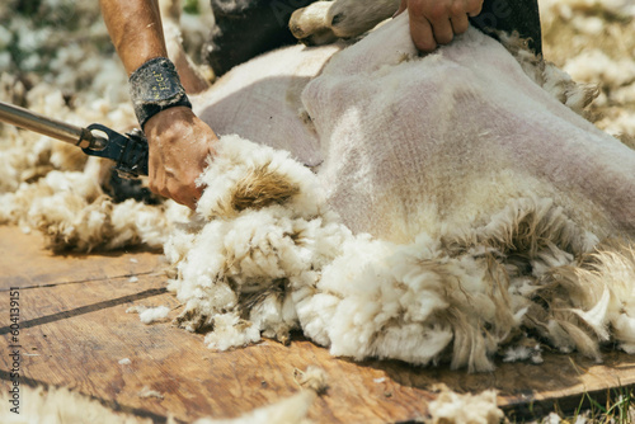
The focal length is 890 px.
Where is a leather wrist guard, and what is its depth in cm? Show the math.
Position in the image: (156, 89)
Edges: (139, 123), (169, 61)
Span in pixels = sqrt((169 - 139)**2 + (123 - 61)**2) = 69 px
Actual span ~ 8.2 cm
Distance = focal length * actual span / span in pixels = 890 * 8.2 / 69 = 105.8 cm
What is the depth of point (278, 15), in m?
1.27
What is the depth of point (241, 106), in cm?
117.0
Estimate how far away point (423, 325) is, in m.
0.85
